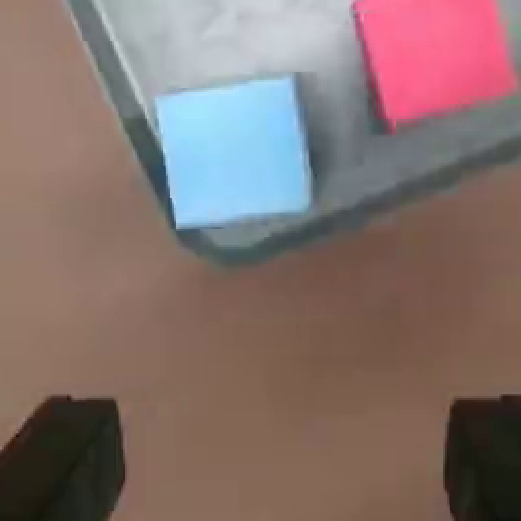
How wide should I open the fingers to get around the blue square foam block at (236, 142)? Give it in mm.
About 63mm
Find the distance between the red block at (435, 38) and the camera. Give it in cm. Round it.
About 33cm
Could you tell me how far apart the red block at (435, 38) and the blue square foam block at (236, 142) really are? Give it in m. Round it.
About 0.10m
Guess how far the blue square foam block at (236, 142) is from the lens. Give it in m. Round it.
About 0.34m
